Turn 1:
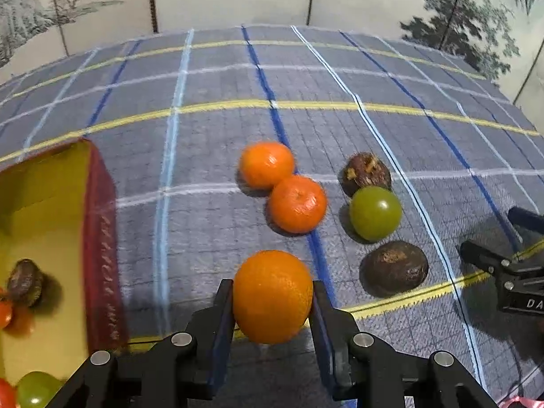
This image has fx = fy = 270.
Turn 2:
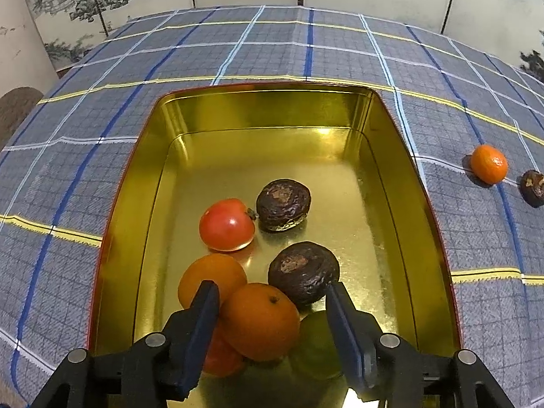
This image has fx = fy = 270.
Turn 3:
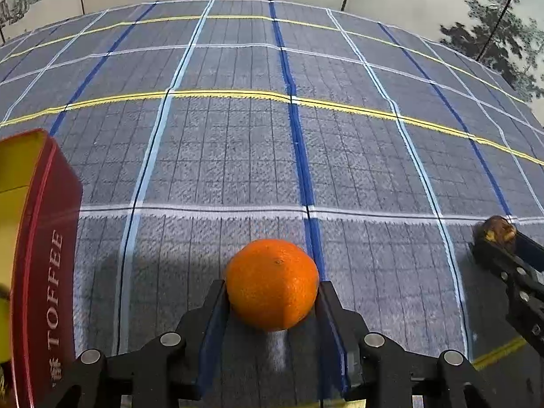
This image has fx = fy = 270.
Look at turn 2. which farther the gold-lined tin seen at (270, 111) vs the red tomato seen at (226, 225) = gold-lined tin
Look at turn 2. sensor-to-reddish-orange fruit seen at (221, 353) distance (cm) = 12
